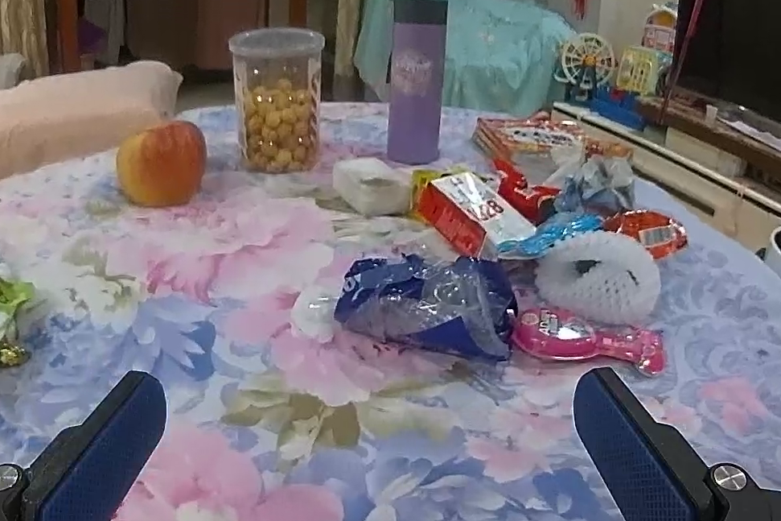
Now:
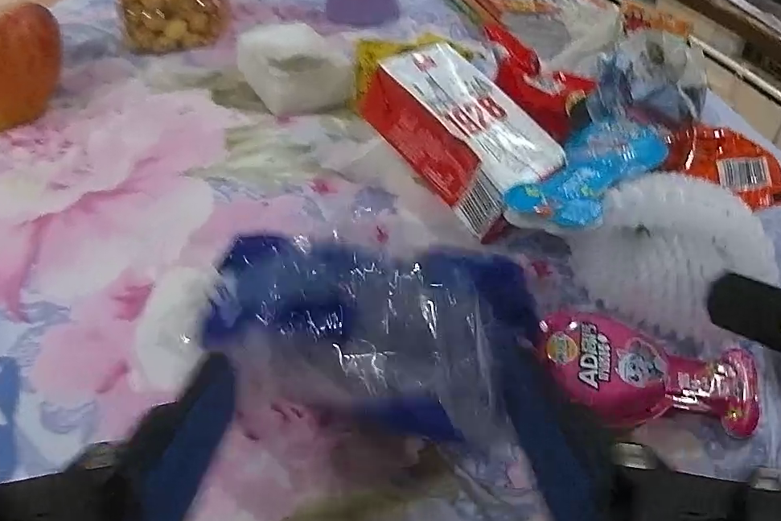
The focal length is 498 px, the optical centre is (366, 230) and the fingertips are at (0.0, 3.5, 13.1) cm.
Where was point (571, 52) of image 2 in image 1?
[555, 177]
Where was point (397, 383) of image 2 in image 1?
[443, 317]
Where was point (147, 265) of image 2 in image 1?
[294, 283]
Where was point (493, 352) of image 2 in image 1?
[489, 303]
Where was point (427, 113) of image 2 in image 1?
[458, 208]
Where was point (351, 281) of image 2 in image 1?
[421, 273]
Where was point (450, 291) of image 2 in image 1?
[467, 275]
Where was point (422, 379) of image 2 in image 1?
[456, 314]
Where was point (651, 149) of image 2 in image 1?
[590, 222]
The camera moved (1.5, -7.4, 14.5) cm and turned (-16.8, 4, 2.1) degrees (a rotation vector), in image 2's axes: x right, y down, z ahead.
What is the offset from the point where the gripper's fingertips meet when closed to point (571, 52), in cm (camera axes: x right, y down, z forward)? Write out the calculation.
In image 1: (555, 177)
Lens distortion: too large to triangulate
Estimated depth ≈ 29.4 cm
Right of the camera ≈ 13.6 cm
Down from the camera ≈ -11.7 cm
Offset = (right, down, depth) - fingertips = (13.6, -11.7, 29.4) - (0.0, 3.5, 13.1) = (13.6, -15.2, 16.3) cm
If I closed now, would that point be between the fingertips? no
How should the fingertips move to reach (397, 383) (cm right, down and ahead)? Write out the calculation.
In image 1: (443, 317)
Lens distortion: small
Without the rotation = (443, 317) rotated by (16.8, -4, -2.1) degrees = (407, 167)
Disparity in y = 167 - 383 = -216 px
Pixels from centre = 167 - 230 = -63 px
Depth = (focal length × move down - pixels from centre × move ahead) / disparity = (498 × (-7.4) - (-63) × 14.5) / (-216) = (-3685.2 - (-913.5)) / (-216) = -2771.7 / (-216) = 12.8 cm
Right of the camera = (x - centre x) × depth / focal length = (397 - 366) × 12.8 / 498 = 0.8 cm
Down from the camera = (y - centre y) × depth / focal length = (383 - 230) × 12.8 / 498 = 3.9 cm
Offset = (right, down, depth) - fingertips = (0.8, 3.9, 12.8) - (0.0, 3.5, 13.1) = (0.8, 0.4, -0.3) cm
If I closed now, would that point be between the fingertips? yes
